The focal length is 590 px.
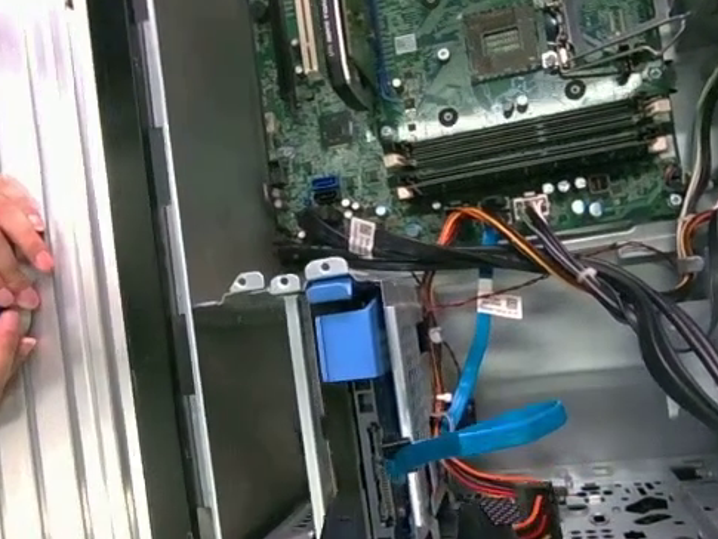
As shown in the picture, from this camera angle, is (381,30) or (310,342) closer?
(310,342)

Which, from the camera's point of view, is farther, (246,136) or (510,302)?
(246,136)

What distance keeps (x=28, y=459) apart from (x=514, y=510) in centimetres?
40.7

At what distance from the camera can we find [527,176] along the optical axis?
34.3cm

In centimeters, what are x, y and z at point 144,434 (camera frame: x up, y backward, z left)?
(-6.5, -23.1, 8.5)

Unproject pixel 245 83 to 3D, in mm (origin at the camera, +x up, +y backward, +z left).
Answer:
(115, -373, 71)

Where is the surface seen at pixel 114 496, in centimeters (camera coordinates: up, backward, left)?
(-17.2, -43.9, 18.4)

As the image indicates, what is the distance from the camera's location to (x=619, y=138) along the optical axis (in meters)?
0.330

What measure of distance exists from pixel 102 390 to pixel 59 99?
0.230m

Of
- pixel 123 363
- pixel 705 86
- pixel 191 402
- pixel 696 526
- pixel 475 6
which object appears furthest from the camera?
pixel 123 363

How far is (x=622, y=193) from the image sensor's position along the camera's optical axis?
33.4 centimetres

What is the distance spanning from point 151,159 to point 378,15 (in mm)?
206

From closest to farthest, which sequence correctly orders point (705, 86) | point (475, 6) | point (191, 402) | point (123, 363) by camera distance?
point (191, 402)
point (705, 86)
point (475, 6)
point (123, 363)

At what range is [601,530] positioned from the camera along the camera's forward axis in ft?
0.887

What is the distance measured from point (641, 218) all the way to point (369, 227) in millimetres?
162

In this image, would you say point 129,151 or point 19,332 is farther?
point 19,332

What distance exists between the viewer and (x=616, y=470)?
342 millimetres

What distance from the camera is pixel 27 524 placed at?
461 mm

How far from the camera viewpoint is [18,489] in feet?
1.525

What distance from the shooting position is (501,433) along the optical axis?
190 millimetres

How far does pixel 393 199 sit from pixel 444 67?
8.7 centimetres

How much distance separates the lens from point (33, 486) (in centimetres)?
46.0
